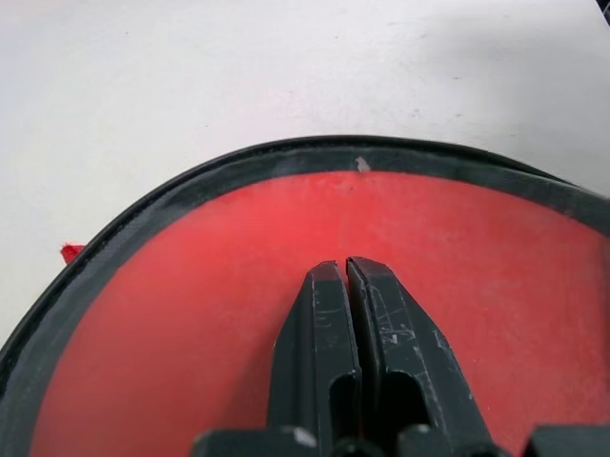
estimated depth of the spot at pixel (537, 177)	129 mm
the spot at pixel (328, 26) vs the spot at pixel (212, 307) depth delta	139 mm
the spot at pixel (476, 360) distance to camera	93 mm
